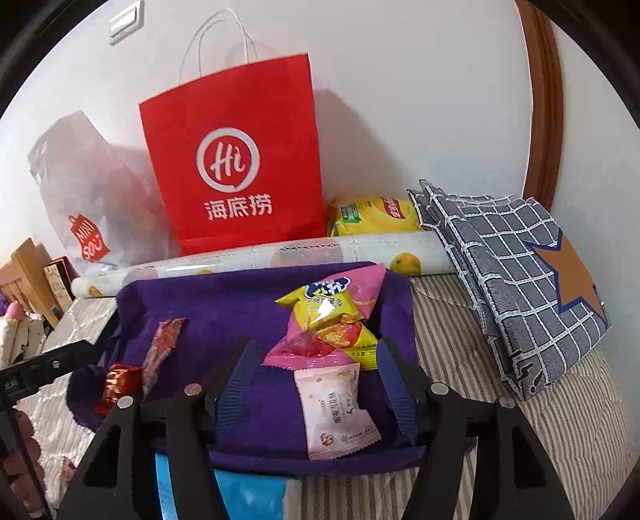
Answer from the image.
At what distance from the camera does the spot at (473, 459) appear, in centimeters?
~12.1 centimeters

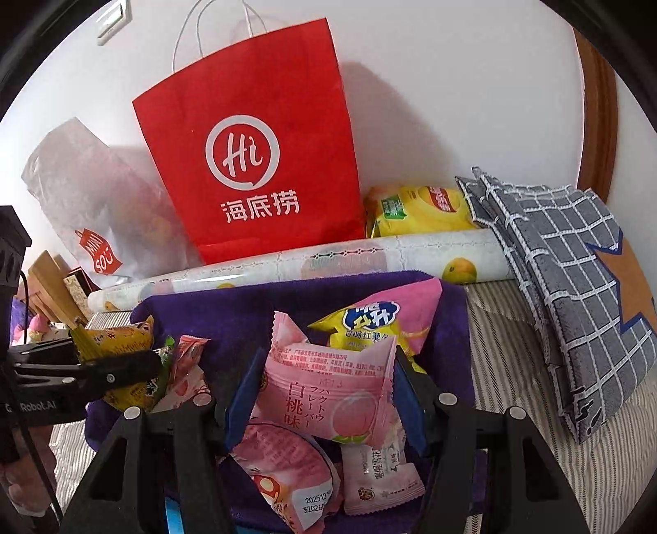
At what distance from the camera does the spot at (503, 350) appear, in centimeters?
~18.2 centimeters

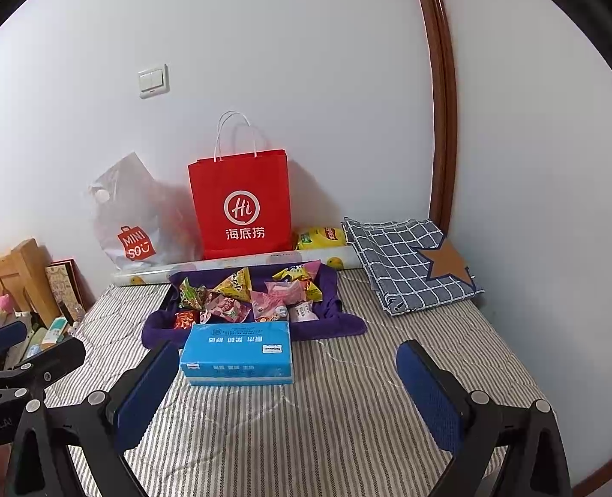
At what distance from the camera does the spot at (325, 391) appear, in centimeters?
~32.7 centimeters

